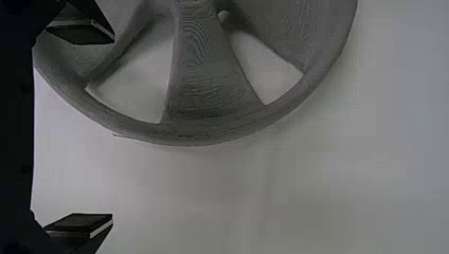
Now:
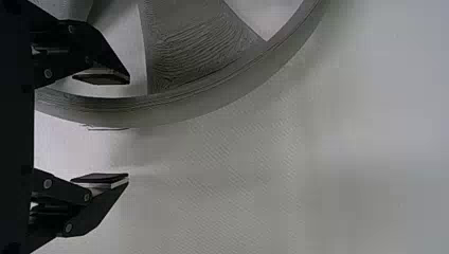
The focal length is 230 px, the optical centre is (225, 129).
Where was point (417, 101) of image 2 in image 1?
[359, 173]
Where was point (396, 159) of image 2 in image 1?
[330, 211]
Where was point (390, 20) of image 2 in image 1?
[360, 107]
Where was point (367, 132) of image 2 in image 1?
[316, 187]
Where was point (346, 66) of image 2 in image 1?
[317, 133]
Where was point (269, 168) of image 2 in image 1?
[237, 193]
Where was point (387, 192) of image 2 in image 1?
[316, 233]
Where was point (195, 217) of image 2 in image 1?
[173, 214]
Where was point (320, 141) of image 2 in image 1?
[280, 183]
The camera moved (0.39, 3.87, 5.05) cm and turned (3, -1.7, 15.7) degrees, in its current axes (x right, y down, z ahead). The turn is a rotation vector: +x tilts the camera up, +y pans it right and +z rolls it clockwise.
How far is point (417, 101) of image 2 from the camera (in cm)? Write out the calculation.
Match in image 1: (359, 173)
Lens distortion: small
Without the rotation = (359, 173) rotated by (-3, 1.7, -15.7) degrees = (378, 146)
Disparity in y = 146 − 101 = 45 px
Pixels from centre = 146 − 129 = 17 px
Depth = (focal length × move down − pixels from centre × move ahead) ÷ disparity = (230 × 3.87 − 17 × 5.05) ÷ 45 = (890.1 − 85.85) ÷ 45 = 804.25 ÷ 45 = 17.9 cm
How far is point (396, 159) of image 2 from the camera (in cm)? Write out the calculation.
Match in image 1: (330, 211)
Lens distortion: small
Without the rotation = (330, 211) rotated by (-3, 1.7, -15.7) degrees = (361, 192)
Disparity in x = 361 − 396 = -35 px
Pixels from centre = 361 − 225 = 136 px
Depth = (focal length × move right − pixels from centre × move ahead) ÷ disparity = (230 × 0.39 − 136 × 5.05) ÷ (-35) = (89.7 − 686.8) ÷ (-35) = -597.1 ÷ (-35) = 17.1 cm
